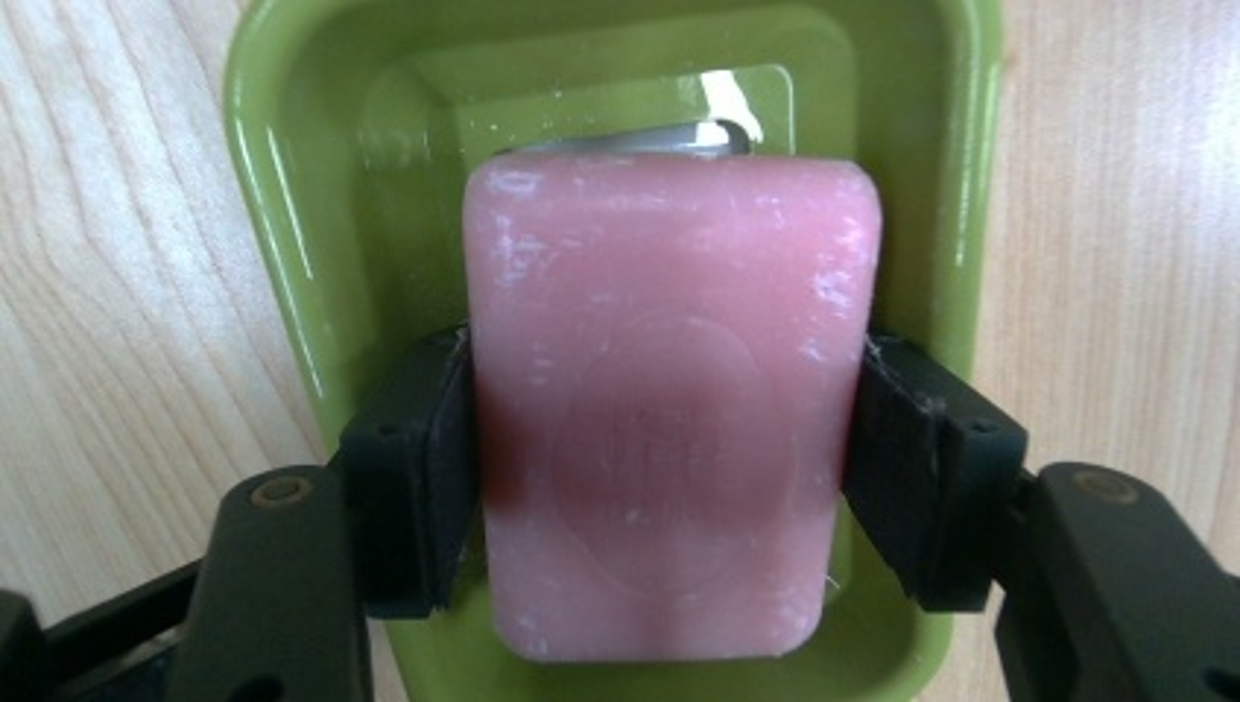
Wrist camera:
* **sensor-to-green dish distance:** 8.8 centimeters
* **required jaw opening for the pink soap:** 4.7 centimeters
* **the pink soap camera distance:** 7.3 centimeters
